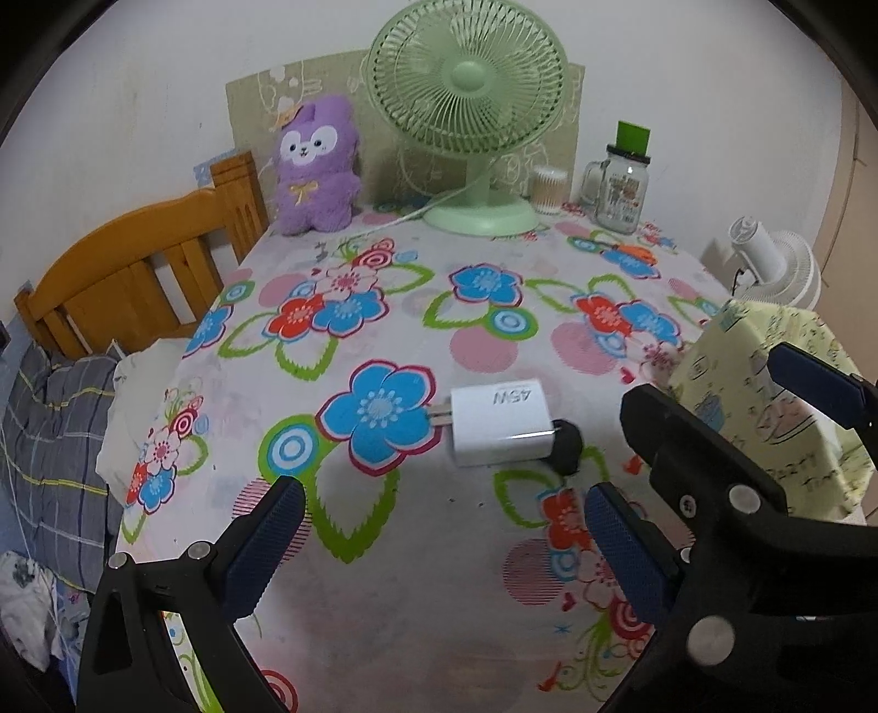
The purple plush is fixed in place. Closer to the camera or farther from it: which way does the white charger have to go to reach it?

farther

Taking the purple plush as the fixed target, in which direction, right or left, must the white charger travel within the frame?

left

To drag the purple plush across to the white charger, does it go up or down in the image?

down

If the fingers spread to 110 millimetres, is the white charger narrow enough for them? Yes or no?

yes

